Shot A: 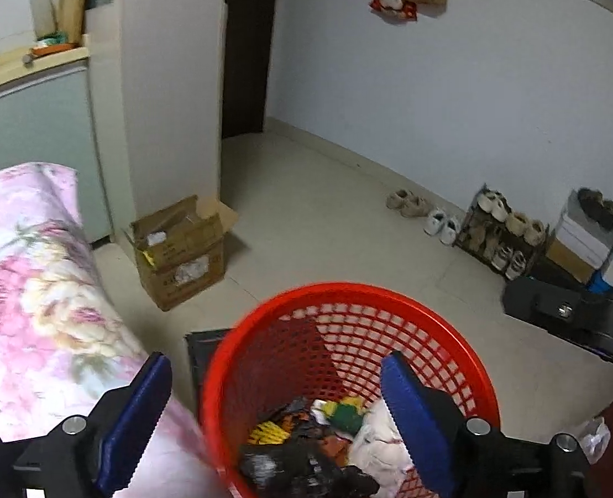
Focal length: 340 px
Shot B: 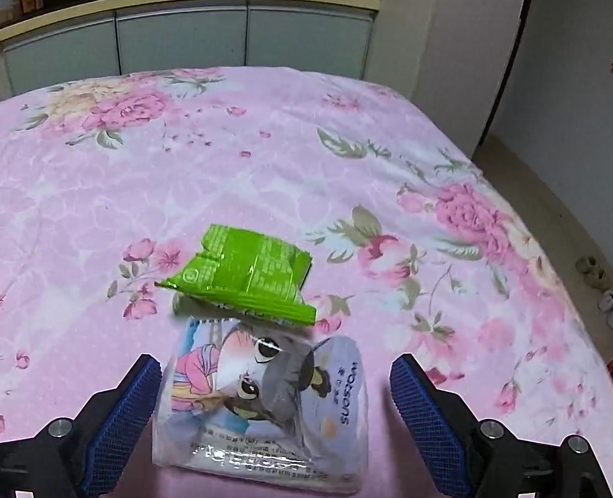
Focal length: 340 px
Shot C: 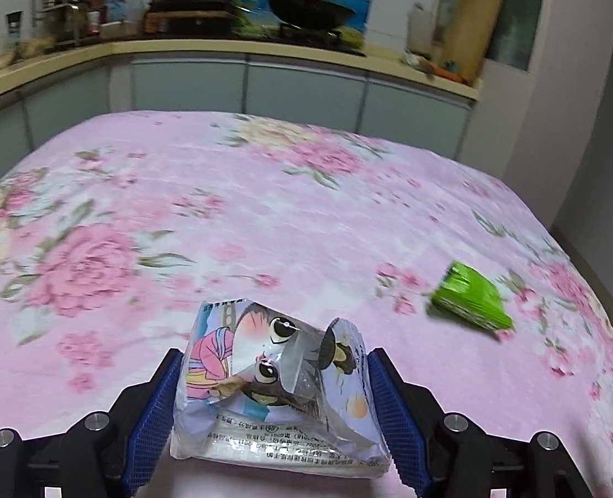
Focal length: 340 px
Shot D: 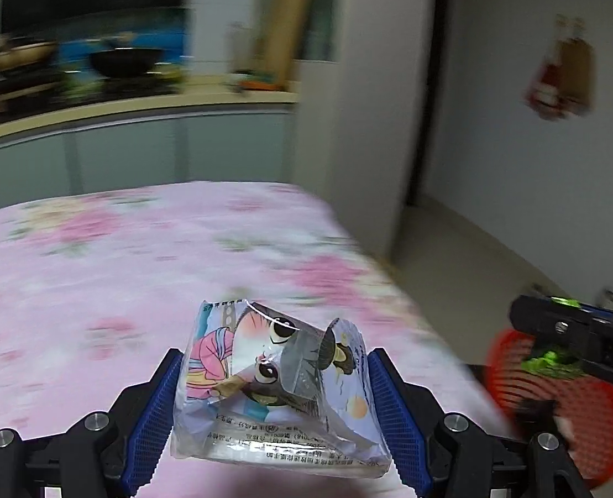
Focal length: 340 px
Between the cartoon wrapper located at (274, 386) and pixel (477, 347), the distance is 139 centimeters.
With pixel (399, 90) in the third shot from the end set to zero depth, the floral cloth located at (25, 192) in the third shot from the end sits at -68 centimeters.
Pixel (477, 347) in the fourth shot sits 122 centimeters from the camera.
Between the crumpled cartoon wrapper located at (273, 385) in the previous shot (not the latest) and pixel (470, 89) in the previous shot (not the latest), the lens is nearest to the crumpled cartoon wrapper located at (273, 385) in the previous shot (not the latest).
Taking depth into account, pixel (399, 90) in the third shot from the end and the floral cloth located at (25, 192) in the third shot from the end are 91 centimeters apart.
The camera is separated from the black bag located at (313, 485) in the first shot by 14 centimeters.
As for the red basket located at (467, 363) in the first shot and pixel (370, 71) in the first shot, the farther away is pixel (370, 71) in the first shot.
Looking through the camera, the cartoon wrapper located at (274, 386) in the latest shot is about 9 centimeters away.
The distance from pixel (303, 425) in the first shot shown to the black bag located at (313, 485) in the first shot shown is 16 centimeters.
